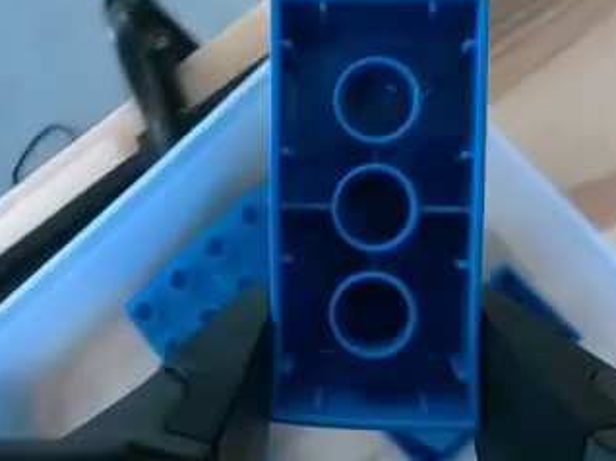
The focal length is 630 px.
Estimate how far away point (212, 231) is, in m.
0.208
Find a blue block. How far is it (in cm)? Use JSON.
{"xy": [378, 51], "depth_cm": 9.6}
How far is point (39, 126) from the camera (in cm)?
125.5
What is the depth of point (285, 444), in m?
0.221
